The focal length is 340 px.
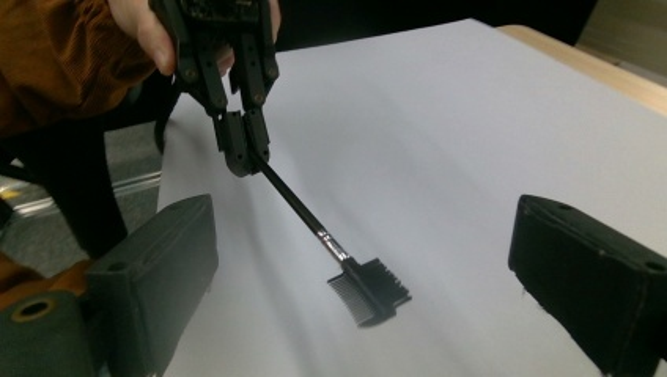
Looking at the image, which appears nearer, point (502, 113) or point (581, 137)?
point (581, 137)

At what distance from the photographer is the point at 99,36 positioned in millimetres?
269

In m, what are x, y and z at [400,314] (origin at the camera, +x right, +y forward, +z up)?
(0.042, 0.212, -0.079)

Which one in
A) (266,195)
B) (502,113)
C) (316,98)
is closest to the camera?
(266,195)

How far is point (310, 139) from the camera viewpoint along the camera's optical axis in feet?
1.165

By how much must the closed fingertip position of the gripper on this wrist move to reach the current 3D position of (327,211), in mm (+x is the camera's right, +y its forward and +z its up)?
(-12, 168, -10)

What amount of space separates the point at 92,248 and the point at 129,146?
1.207 metres

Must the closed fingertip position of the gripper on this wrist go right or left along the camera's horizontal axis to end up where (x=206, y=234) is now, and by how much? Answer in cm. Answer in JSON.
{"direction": "left", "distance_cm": 4.2}

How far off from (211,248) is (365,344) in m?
0.142

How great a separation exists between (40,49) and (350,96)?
0.293m

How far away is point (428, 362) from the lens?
7.51 inches

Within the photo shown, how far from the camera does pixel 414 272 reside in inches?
9.16

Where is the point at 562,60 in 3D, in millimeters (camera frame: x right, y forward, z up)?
(334, 490, 186)

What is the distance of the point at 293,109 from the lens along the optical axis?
0.401 m

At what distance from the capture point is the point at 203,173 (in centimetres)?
32.5

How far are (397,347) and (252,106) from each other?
174 millimetres

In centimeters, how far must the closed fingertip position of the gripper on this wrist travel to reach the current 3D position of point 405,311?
12.7

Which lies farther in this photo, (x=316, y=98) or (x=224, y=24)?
(x=316, y=98)

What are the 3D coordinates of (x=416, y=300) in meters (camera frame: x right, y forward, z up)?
(0.054, 0.217, -0.072)

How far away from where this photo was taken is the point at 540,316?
205 mm

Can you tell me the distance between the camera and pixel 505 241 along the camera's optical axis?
246 millimetres

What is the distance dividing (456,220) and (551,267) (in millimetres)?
188

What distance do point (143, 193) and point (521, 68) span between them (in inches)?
50.86

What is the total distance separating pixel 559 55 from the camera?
0.503 m

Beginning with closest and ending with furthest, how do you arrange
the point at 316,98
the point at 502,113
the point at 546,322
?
the point at 546,322
the point at 502,113
the point at 316,98

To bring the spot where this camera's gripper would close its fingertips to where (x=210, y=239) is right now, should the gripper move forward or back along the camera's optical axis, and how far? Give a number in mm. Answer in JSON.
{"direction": "back", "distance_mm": 22}
